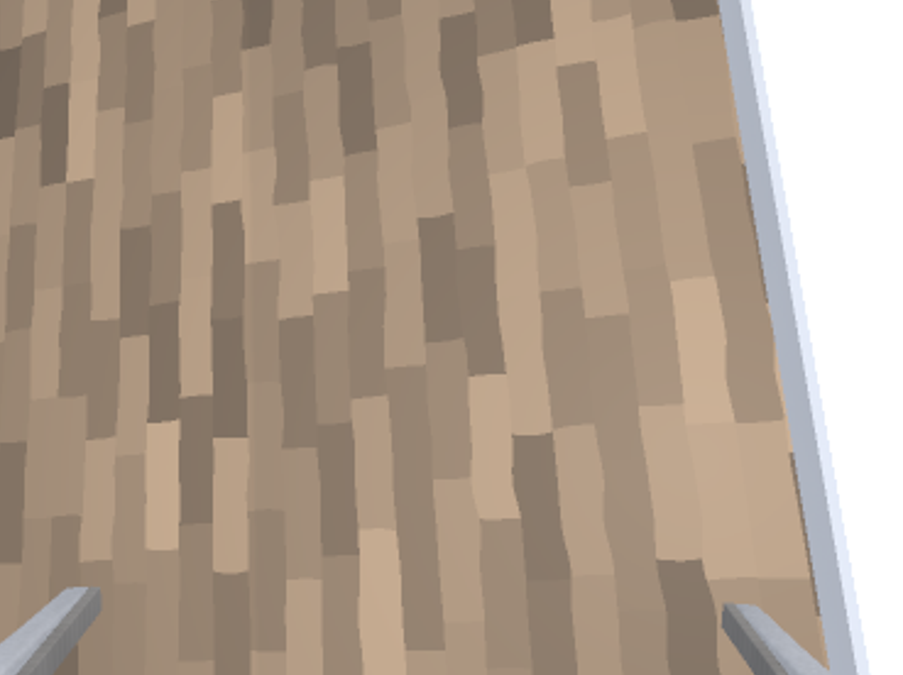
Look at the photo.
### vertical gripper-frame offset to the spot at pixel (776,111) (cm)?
8.5cm up.

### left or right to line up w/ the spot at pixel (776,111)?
Right.

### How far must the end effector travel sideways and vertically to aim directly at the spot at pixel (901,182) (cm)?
10.9cm to the right, 6.8cm up.

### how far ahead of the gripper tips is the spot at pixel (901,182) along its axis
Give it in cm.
Around 5.9cm.

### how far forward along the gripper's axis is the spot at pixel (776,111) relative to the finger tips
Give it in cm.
Around 7.2cm.

